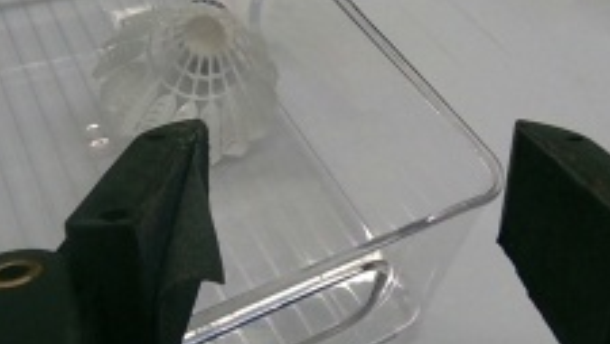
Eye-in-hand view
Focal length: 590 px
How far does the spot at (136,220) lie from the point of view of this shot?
0.084 metres.

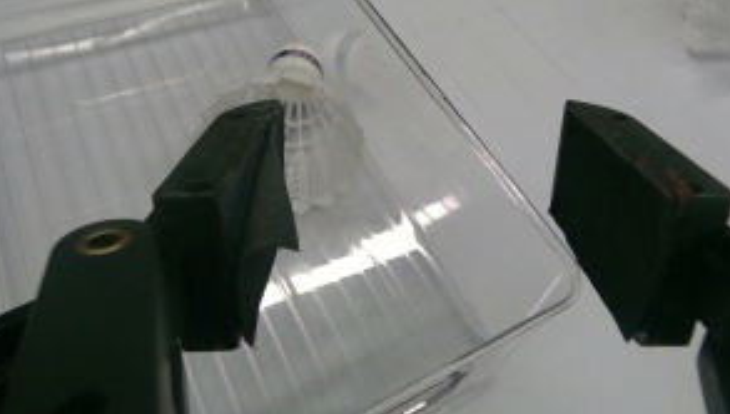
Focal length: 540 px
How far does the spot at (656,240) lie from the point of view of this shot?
0.082 metres.

